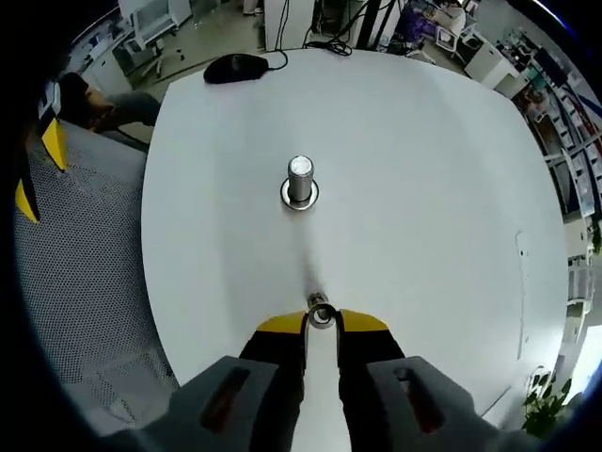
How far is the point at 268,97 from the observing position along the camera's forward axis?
23.1 cm

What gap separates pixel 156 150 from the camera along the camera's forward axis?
0.20 m

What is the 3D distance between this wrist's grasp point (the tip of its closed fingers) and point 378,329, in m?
0.05

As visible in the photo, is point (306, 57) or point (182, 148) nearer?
point (182, 148)

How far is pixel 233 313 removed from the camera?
0.17 meters

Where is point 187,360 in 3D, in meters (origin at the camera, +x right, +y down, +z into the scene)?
(-0.143, 0.158, 0.149)

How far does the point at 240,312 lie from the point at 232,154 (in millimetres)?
172

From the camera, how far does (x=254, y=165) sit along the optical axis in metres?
0.21

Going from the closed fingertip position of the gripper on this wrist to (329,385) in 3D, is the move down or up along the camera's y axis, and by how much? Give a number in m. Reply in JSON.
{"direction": "down", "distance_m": 0.123}

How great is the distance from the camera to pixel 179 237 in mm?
180

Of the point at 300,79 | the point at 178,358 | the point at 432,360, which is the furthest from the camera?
the point at 300,79

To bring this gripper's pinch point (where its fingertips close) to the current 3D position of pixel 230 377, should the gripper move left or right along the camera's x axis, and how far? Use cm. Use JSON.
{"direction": "left", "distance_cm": 4.1}

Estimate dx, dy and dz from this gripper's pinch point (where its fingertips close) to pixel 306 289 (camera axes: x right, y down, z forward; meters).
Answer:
(-0.017, 0.010, 0.054)

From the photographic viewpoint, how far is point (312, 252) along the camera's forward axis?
0.19 meters

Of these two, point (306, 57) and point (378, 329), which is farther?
point (306, 57)

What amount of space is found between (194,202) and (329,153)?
16.5 cm

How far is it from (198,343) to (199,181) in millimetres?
182

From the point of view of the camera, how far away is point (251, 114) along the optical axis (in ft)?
0.73

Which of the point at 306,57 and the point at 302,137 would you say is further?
the point at 306,57

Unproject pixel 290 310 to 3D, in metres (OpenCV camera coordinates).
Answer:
(-0.022, 0.085, 0.176)

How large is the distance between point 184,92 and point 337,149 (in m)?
0.28

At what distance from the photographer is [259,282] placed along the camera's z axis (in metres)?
0.18

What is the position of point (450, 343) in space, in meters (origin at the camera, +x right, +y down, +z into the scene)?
(0.185, 0.163, 0.177)

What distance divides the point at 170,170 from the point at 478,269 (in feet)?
1.45

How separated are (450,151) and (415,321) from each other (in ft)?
0.84

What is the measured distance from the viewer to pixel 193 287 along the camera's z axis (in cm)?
17.1

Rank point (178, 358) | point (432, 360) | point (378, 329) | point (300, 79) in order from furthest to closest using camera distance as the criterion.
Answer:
point (300, 79), point (432, 360), point (178, 358), point (378, 329)
